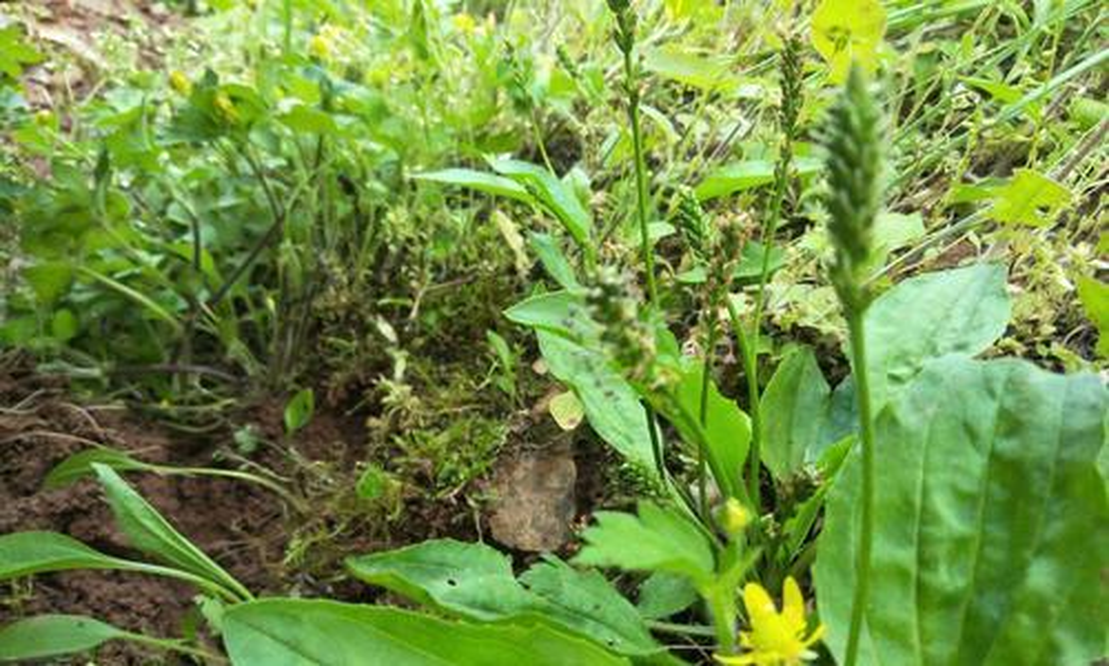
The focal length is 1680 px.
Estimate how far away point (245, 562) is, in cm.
54.9
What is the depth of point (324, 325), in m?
0.621
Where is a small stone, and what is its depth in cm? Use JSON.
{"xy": [535, 498], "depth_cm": 52.0}
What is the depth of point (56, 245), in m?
0.578
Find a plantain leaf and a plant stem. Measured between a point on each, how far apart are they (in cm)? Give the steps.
Plantain leaf: at (506, 596), depth ≈ 43.3 cm
Plant stem: at (644, 229), depth ≈ 42.7 cm
Difference across the image ≈ 10.0 cm
Depth difference = 43.3 - 42.7 = 0.6 cm
Straight-line distance = √(difference across the image² + depth difference²) = √(10.0² + 0.6²) = 10.0 cm
